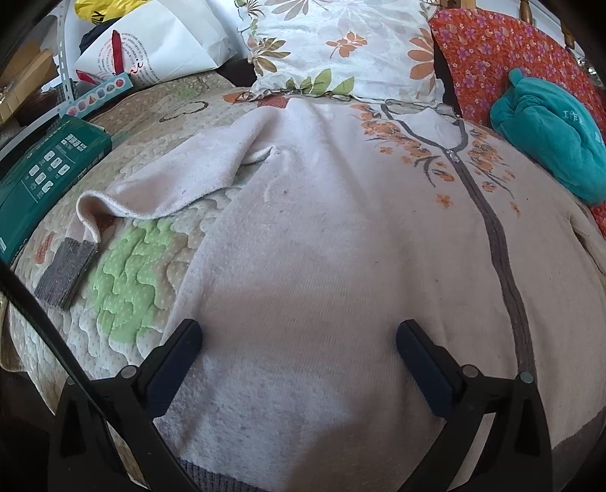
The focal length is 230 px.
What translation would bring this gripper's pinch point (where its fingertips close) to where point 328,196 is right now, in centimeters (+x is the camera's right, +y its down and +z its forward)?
(2.3, -8.1, 5.1)

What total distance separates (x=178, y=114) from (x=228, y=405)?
49.1 cm

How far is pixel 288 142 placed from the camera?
24.9 centimetres

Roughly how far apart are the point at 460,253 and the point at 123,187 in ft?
1.035

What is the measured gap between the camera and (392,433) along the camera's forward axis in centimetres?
7.2

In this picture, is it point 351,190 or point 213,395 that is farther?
point 351,190

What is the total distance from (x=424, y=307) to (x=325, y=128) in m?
0.249

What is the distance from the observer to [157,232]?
0.499 ft

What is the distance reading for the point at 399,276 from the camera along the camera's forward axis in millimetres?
128

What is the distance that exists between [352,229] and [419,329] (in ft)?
0.276

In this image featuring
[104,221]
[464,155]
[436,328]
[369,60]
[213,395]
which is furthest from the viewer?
[369,60]

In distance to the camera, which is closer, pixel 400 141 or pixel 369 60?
pixel 400 141

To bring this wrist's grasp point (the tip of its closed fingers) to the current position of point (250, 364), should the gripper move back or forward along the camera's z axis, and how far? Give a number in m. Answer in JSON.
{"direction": "back", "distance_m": 0.034}

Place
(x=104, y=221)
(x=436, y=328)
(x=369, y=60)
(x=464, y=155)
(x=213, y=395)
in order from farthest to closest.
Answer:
(x=369, y=60) > (x=464, y=155) > (x=104, y=221) > (x=436, y=328) > (x=213, y=395)

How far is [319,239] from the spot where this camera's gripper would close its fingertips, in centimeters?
4.9

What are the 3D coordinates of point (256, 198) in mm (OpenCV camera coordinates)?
(-35, -43, 180)

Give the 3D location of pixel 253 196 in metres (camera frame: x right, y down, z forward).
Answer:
(-0.037, -0.046, 0.182)

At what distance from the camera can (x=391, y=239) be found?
147 millimetres

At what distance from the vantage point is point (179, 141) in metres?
0.272

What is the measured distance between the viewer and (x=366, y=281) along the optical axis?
0.412 feet

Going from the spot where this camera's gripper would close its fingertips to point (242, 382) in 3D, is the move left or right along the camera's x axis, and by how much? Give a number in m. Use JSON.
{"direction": "left", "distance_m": 0.025}

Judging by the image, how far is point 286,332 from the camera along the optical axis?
0.350 ft

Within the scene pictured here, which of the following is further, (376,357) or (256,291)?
(256,291)

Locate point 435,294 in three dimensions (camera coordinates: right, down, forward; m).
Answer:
(0.079, 0.024, 0.119)

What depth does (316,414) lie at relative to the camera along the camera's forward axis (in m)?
0.081

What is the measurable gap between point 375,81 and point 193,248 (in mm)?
430
